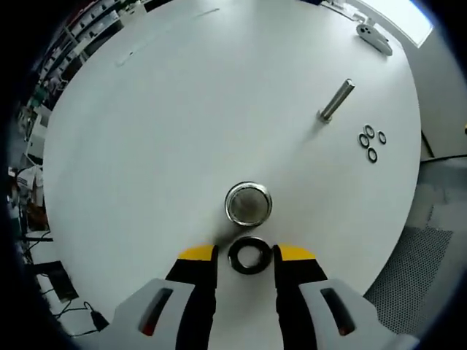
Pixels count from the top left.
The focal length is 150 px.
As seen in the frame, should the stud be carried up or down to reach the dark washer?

down

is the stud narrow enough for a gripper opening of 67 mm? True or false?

true

